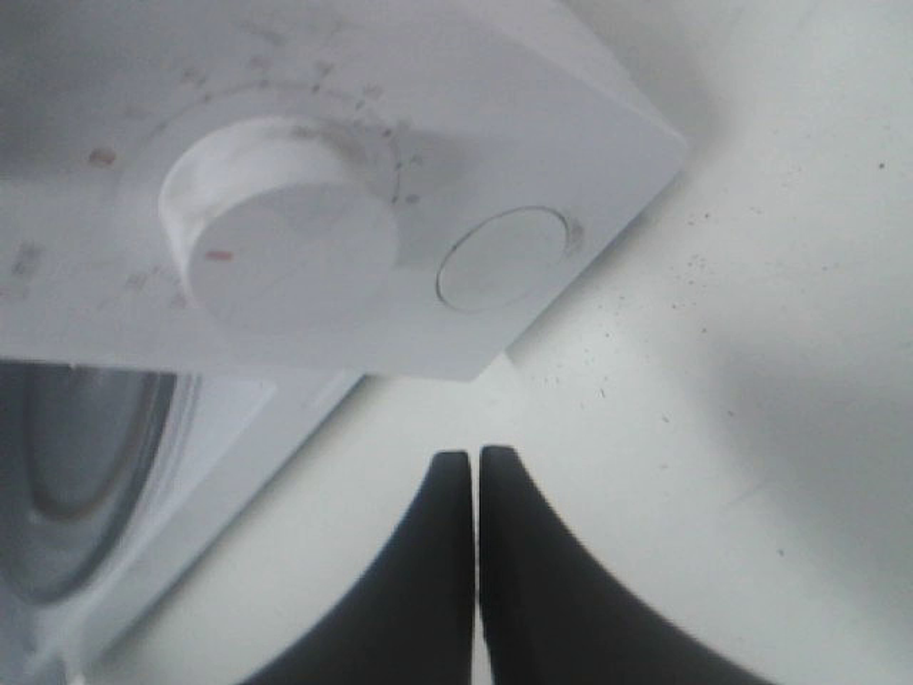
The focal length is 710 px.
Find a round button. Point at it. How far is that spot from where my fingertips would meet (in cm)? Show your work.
Where the fingertips would meet: at (458, 500), depth ~ 12.0 cm
Round button: at (501, 259), depth ~ 15.7 cm
Forward = object depth - fingertip depth = 15.7 - 12.0 = 3.7 cm
Right of the fingertips ~ 1.0 cm
Down from the fingertips ~ -4.4 cm
Total distance = sqrt(forward**2 + right**2 + down**2) = sqrt(3.7**2 + 1.0**2 + (-4.4)**2) = 5.8 cm
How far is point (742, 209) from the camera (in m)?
0.179
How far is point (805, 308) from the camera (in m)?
0.166
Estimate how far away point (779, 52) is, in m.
0.181
